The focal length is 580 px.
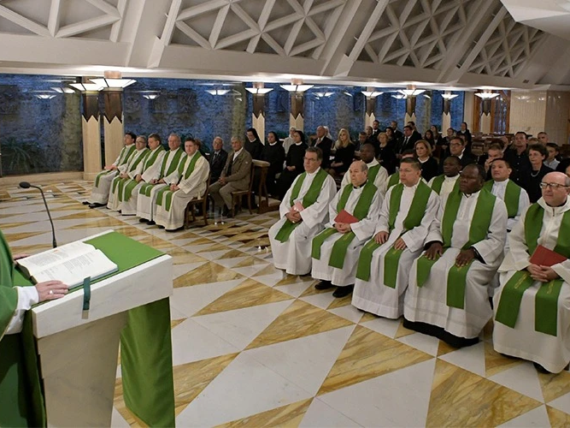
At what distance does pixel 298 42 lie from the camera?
1251cm

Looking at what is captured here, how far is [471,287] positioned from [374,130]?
11189 millimetres

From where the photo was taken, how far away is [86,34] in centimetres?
938

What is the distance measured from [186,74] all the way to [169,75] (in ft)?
3.75

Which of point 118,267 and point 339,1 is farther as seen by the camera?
point 339,1

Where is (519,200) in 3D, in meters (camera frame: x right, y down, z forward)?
(2.30, -0.13, 5.80)

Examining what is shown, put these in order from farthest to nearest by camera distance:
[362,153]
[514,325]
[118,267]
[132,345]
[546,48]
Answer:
1. [546,48]
2. [362,153]
3. [514,325]
4. [132,345]
5. [118,267]

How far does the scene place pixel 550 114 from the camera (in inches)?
849

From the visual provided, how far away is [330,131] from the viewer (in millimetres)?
20774

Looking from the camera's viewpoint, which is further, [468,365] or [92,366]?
[468,365]

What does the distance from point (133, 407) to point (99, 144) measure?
12.4m

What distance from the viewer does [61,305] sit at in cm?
217

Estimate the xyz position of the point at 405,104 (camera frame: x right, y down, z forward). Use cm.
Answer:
(461, -418, 2244)

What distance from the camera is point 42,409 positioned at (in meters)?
2.33

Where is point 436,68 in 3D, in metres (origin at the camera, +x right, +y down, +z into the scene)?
(4.17, -4.01, 16.21)

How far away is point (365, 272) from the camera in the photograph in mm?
5303

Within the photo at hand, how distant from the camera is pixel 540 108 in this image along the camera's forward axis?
21.6 m

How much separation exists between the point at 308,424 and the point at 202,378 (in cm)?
91

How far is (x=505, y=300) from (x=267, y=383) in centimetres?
184

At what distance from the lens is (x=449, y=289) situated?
4.70 meters

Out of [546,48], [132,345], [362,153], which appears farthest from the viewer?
[546,48]

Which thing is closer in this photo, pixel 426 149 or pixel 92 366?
pixel 92 366

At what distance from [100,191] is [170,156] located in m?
2.10
